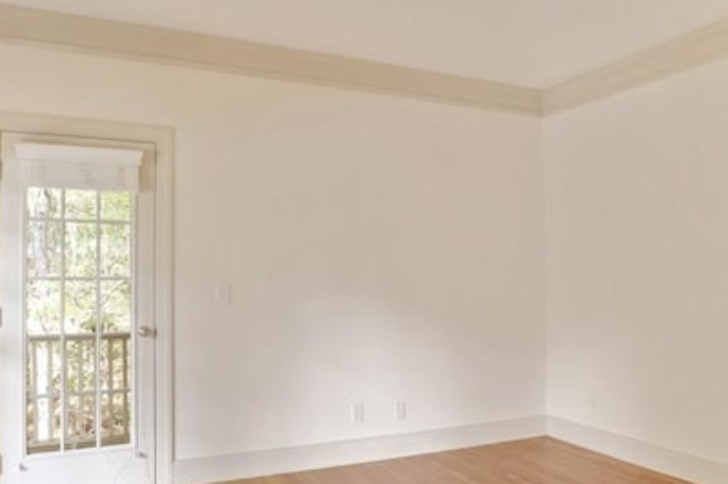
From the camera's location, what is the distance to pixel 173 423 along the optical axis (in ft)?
12.1

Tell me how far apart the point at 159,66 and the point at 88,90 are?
1.51 feet

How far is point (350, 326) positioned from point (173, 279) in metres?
1.28

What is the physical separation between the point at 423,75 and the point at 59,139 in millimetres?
2576

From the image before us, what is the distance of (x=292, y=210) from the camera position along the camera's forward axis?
4160 mm

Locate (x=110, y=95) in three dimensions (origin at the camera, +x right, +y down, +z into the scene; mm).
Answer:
(-1547, -882, 3713)

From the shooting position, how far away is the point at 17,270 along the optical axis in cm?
341

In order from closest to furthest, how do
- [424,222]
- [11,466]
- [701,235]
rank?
[11,466] < [701,235] < [424,222]

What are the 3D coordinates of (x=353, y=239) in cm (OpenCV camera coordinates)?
(-8, -1, 435)

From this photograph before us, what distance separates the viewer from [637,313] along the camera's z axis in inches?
170

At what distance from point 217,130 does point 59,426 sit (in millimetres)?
2077

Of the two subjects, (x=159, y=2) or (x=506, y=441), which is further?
(x=506, y=441)

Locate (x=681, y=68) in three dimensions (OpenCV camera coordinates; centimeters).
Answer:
(206, -112, 412)

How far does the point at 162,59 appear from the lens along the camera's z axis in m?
3.87

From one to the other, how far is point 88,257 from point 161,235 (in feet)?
1.46

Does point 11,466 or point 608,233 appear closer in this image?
point 11,466

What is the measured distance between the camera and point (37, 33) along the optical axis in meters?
3.54

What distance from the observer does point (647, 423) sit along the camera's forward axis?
13.7ft

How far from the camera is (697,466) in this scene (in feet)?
12.5

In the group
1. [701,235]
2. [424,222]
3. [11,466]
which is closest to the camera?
[11,466]

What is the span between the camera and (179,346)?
147 inches

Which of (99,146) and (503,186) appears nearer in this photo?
(99,146)

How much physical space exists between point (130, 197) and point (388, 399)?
227 centimetres
